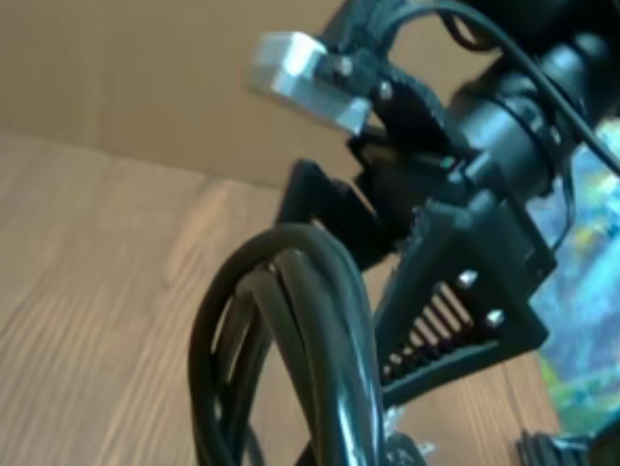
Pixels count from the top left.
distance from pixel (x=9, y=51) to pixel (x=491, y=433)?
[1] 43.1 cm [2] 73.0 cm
2
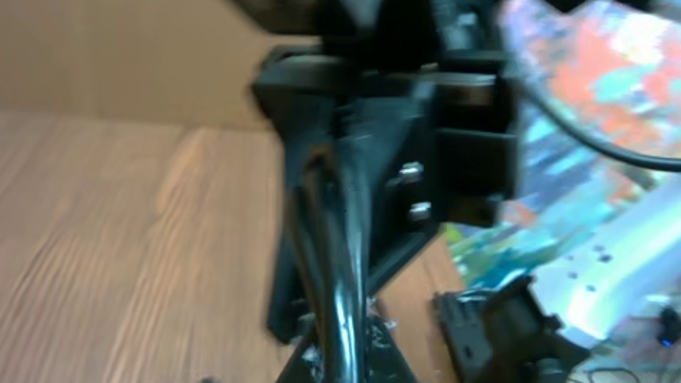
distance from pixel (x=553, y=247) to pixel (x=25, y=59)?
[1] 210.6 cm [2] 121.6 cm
2
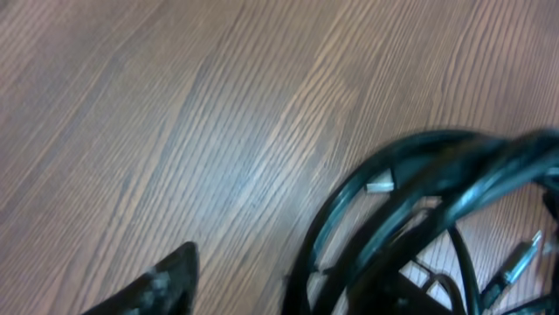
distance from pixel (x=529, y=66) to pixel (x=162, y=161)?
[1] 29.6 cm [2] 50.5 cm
2
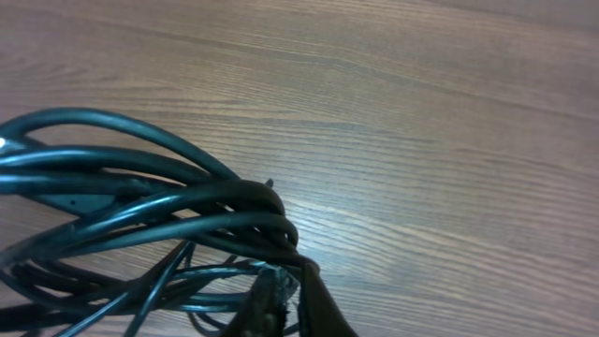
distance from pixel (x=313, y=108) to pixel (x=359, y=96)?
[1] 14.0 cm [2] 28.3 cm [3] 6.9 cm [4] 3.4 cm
3
